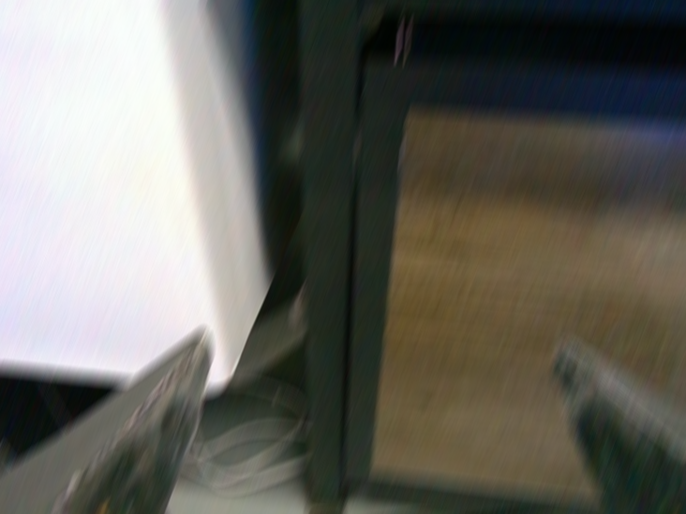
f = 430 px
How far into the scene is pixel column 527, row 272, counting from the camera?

35.8cm

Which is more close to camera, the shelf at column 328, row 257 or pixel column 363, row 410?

the shelf at column 328, row 257

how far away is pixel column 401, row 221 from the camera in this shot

34.2cm

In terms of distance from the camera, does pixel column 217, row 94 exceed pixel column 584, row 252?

no

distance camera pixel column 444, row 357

42.0cm

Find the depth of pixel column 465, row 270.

36.3cm

